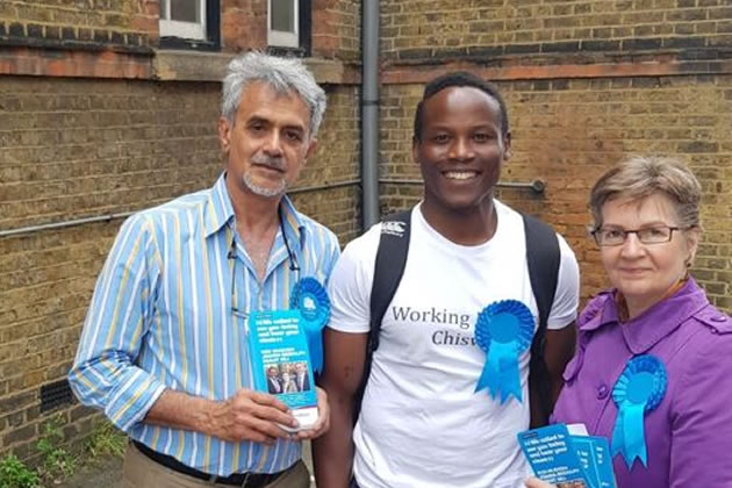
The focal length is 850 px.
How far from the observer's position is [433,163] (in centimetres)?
230

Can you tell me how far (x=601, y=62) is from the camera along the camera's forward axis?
6770 mm

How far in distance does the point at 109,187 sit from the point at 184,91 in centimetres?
95

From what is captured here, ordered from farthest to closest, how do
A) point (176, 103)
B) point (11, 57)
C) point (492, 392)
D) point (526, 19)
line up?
point (526, 19), point (176, 103), point (11, 57), point (492, 392)

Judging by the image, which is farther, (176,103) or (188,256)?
(176,103)

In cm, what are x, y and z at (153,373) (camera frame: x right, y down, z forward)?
(-58, 35, 232)

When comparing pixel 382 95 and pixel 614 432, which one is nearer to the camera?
pixel 614 432

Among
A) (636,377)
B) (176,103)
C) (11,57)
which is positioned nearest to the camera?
(636,377)

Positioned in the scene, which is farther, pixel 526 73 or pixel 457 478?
pixel 526 73

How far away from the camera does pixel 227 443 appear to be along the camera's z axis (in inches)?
91.4

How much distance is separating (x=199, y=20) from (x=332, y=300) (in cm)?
432

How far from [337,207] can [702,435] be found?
591 centimetres

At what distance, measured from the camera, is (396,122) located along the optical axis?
776cm

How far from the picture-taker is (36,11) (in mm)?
4633

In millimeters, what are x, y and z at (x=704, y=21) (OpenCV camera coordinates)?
(2521, -1656, 6355)

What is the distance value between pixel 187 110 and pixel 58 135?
3.81 feet

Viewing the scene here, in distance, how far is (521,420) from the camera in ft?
7.72

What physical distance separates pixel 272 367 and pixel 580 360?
77 cm

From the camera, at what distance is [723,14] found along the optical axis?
6273mm

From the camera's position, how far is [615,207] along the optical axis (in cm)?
201

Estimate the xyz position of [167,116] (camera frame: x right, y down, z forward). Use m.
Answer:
(-1.31, -0.84, 5.67)

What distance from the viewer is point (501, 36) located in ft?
23.4

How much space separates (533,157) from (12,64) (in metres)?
4.26
